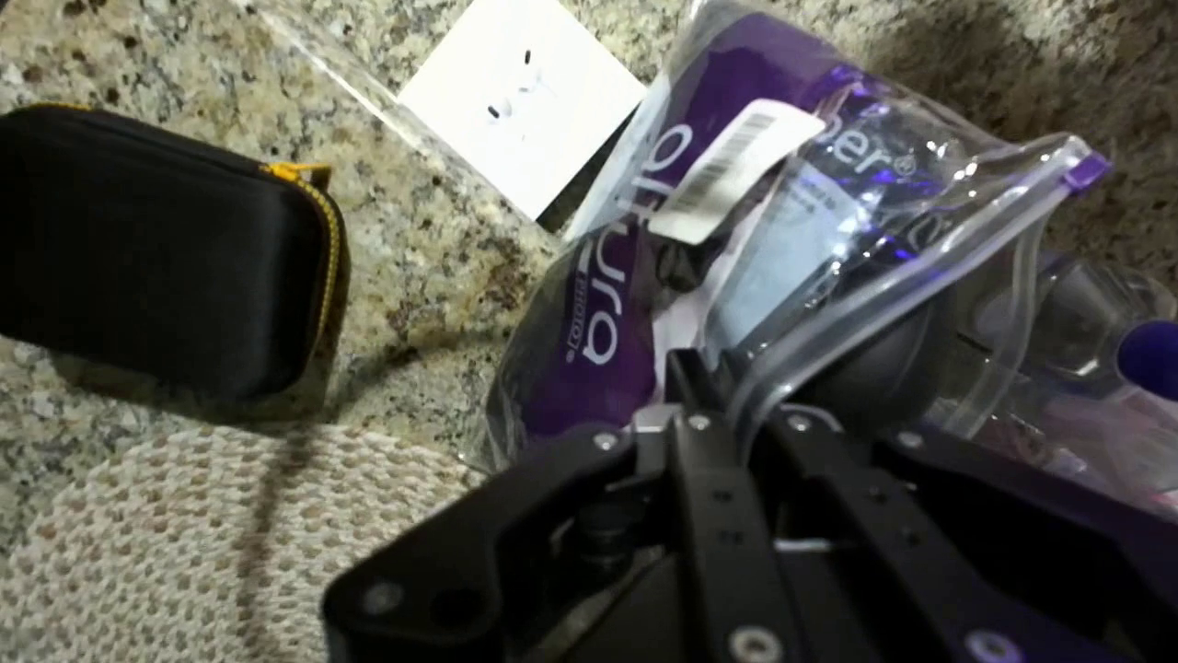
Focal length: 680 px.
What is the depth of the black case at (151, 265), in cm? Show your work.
Actual span: about 9.5 cm
Endpoints: (126, 368), (183, 137)
Apparent span = sqrt((183 - 126)^2 + (368 - 137)^2) = 238 px
Distance from the camera = focal length * actual span / apparent span = 680 * 9.5 / 238 = 27.1 cm
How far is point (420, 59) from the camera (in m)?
0.40
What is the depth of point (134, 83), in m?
0.29
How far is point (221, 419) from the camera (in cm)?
33.9
